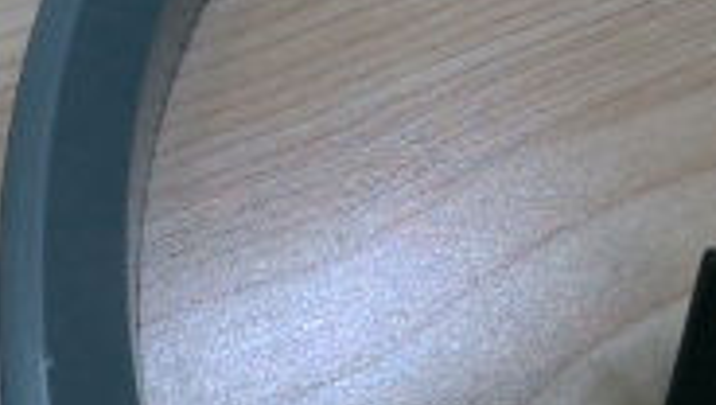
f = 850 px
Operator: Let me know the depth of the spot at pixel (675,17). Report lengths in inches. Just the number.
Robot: 5.3
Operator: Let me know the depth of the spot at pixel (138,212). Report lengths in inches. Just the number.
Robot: 3.6
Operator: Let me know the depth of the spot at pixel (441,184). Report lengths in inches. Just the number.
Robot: 4.5
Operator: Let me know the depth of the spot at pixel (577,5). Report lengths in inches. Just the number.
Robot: 5.2
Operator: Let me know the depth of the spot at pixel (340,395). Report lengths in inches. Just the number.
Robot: 3.8
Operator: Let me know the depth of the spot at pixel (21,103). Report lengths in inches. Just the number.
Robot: 3.2
